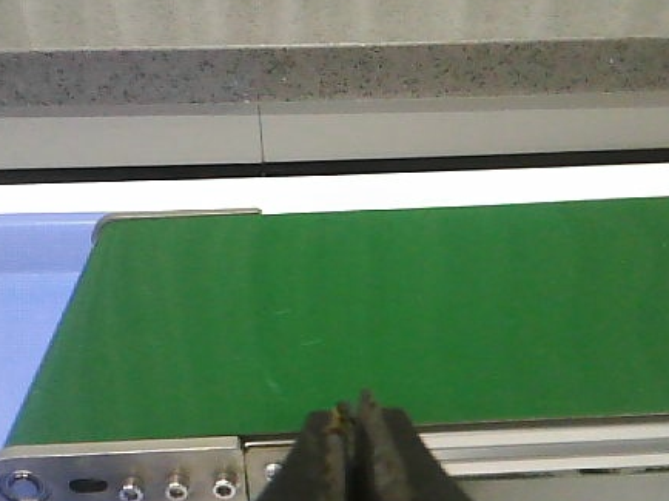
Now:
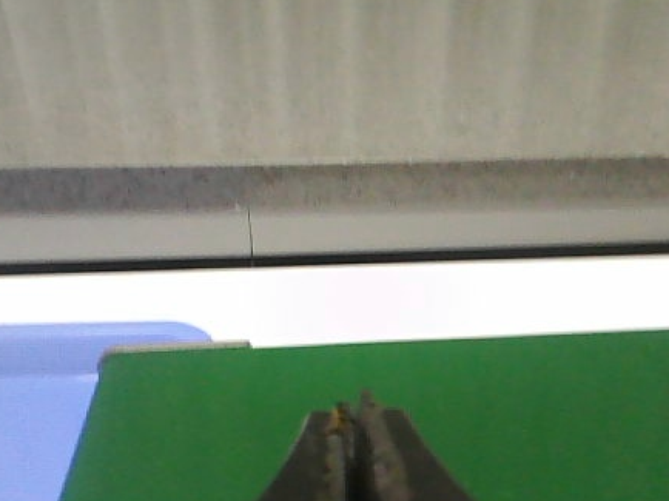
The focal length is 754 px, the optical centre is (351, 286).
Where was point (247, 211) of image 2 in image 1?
[257, 110]
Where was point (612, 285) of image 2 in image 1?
[654, 184]
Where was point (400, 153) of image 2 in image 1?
[422, 38]
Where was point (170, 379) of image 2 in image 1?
[170, 244]
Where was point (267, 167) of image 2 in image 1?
[277, 52]
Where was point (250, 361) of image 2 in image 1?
[259, 229]
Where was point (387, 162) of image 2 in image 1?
[408, 47]
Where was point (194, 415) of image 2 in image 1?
[197, 276]
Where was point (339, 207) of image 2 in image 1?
[356, 101]
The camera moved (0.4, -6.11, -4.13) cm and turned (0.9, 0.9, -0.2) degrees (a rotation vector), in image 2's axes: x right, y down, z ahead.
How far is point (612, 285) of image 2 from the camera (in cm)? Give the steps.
Same point in image 1: (654, 184)
Lens distortion: small
Without the rotation = (654, 184) rotated by (-0.9, -0.9, 0.2) degrees = (640, 198)
Parallax in y = 198 - 285 = -87 px
Pixels from centre = 198 - 286 = -88 px
Depth = (focal length × move down - pixels from centre × move ahead) / parallax = (754 × (-6.11) - (-88) × (-4.13)) / (-87) = (-4606.94 - 363.44) / (-87) = -4970.38 / (-87) = 57.1 cm
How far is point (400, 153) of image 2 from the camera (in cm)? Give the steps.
Same point in image 1: (422, 38)
Lens distortion: small
Without the rotation = (422, 38) rotated by (-0.9, -0.9, 0.2) degrees = (411, 52)
Parallax in y = 52 - 153 = -101 px
Pixels from centre = 52 - 286 = -234 px
Depth = (focal length × move down - pixels from centre × move ahead) / parallax = (754 × (-6.11) - (-234) × (-4.13)) / (-101) = (-4606.94 - 966.42) / (-101) = -5573.36 / (-101) = 55.2 cm
